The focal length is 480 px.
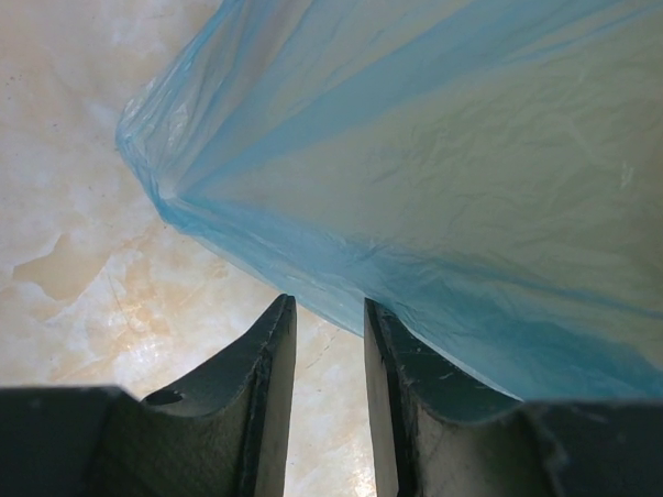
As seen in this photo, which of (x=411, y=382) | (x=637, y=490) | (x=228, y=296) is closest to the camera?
(x=637, y=490)

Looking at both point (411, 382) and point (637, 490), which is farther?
point (411, 382)

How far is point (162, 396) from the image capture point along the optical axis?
0.073 m

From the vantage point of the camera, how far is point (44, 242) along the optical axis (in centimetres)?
22.9

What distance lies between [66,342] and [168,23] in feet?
0.560

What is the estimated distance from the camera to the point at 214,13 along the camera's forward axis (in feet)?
0.812

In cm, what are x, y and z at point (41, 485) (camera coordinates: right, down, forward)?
(-1.8, 1.5, 3.0)

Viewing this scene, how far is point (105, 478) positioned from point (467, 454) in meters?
0.032

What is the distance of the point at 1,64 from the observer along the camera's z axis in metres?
0.211

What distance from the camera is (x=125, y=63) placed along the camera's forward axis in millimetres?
234

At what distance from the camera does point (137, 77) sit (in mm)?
237

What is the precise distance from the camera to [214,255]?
268 millimetres

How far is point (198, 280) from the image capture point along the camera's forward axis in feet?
0.873

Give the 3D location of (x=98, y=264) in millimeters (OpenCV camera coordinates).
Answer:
(-119, 8, 241)

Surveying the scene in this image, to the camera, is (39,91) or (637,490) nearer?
(637,490)

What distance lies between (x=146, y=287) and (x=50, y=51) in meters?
0.123

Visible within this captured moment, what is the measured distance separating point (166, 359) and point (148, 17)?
0.590 feet

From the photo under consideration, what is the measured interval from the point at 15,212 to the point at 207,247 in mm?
92

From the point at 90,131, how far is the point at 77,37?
0.143 feet

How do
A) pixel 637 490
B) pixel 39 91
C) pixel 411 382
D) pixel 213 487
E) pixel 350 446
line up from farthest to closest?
1. pixel 350 446
2. pixel 39 91
3. pixel 411 382
4. pixel 213 487
5. pixel 637 490

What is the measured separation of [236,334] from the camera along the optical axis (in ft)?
0.922

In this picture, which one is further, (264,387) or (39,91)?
(39,91)

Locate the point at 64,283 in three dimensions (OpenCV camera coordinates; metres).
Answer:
(-0.133, 0.017, 0.235)
